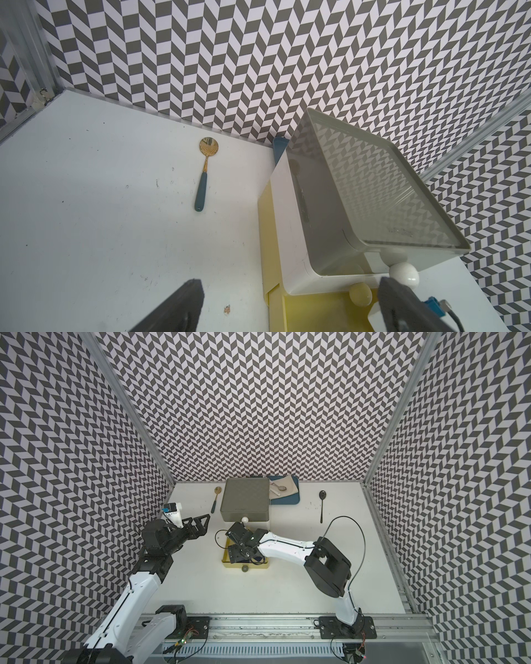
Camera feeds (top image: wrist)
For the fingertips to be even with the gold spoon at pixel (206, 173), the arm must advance 29 centimetres.
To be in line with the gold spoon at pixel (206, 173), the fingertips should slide 16 centimetres to the left.
